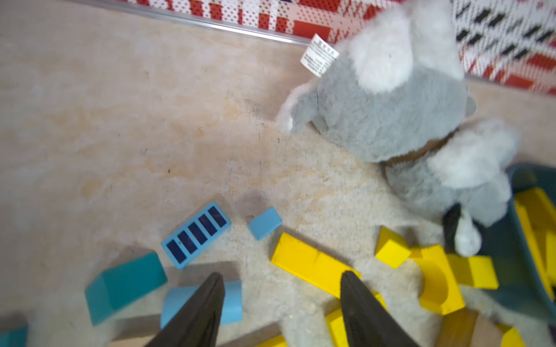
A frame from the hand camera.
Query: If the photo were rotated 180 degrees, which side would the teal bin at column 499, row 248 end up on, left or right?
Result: Left
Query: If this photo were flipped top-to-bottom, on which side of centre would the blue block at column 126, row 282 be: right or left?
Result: Left
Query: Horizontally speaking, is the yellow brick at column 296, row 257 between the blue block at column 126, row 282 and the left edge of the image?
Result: No
